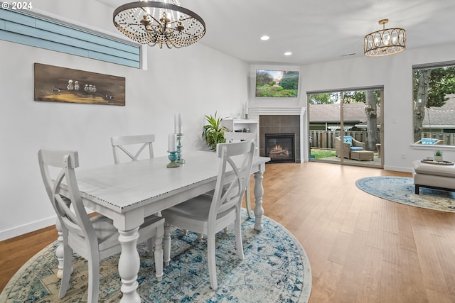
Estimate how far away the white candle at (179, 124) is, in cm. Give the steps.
Edge pixels: (178, 113), (178, 133)
True size: about 17.0 cm
Size in pixels = 133 - 113 = 20 px
Focal length: about 230 px
Depth = focal length * true size / size in pixels = 230 * 17.0 / 20 = 195.5 cm
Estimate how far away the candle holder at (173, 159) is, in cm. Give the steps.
Edge pixels: (173, 150), (173, 168)
True size: about 14.4 cm
Size in pixels = 168 - 150 = 18 px
Depth = focal length * true size / size in pixels = 230 * 14.4 / 18 = 184.0 cm
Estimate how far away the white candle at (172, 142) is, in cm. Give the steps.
Edge pixels: (172, 133), (172, 151)
True size: about 14.8 cm
Size in pixels = 151 - 133 = 18 px
Depth = focal length * true size / size in pixels = 230 * 14.8 / 18 = 189.1 cm
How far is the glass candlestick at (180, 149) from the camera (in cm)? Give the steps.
Edge pixels: (179, 133), (181, 164)
True size: about 27.1 cm
Size in pixels = sqrt((181 - 179)^2 + (164 - 133)^2) = 31 px
Depth = focal length * true size / size in pixels = 230 * 27.1 / 31 = 201.1 cm
